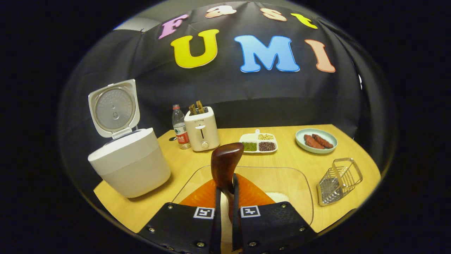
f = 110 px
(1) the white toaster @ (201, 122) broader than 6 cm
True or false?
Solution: True
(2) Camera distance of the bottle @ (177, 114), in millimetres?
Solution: 463 mm
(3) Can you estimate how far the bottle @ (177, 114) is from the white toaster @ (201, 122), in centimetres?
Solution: 13.2 cm
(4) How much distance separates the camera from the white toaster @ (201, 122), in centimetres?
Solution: 42.9 cm
